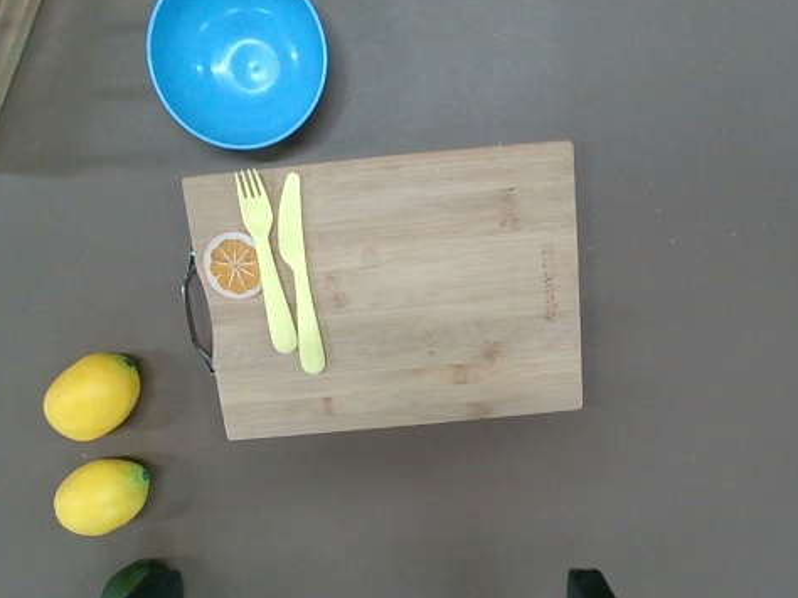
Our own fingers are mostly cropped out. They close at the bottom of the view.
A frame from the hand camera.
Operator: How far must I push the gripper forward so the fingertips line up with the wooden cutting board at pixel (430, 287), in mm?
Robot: 412 mm from the fingertips.
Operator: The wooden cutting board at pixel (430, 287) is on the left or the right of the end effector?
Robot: Right, as far as I can tell.
